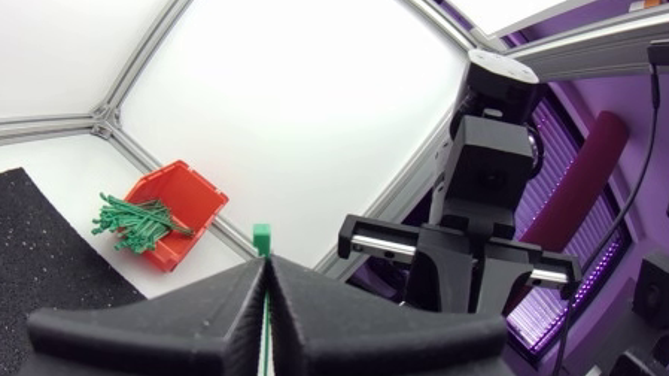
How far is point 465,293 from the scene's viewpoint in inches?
6.15

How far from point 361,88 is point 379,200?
10.61 inches

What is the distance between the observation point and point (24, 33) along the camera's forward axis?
0.341 m

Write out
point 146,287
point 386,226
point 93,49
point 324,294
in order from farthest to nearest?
point 93,49
point 146,287
point 386,226
point 324,294

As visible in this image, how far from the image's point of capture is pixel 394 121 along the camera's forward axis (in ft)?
2.627

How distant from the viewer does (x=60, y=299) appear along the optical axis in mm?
311

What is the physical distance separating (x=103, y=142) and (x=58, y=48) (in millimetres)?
314

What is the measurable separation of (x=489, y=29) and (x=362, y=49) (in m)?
0.312

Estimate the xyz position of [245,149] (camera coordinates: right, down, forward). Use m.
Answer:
(-0.216, -0.093, 0.797)

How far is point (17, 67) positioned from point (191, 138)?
0.465 m

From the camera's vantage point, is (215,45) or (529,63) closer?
(529,63)

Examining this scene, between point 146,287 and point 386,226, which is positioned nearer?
point 386,226

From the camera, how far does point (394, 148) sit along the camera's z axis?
2.672ft

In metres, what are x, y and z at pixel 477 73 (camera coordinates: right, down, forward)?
(0.099, -0.073, 0.204)

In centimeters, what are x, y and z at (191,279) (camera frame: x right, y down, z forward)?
(-26.9, 18.1, 59.2)

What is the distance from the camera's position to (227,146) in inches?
31.24

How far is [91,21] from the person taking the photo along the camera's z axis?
1.601ft

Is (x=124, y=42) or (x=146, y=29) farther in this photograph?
(x=146, y=29)

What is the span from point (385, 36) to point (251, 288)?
2.618 feet

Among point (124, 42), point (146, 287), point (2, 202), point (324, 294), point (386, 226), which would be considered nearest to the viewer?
point (324, 294)

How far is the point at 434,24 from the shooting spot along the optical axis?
751 mm

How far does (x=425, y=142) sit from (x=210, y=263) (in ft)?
1.875

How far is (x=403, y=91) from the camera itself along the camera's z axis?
0.785 meters
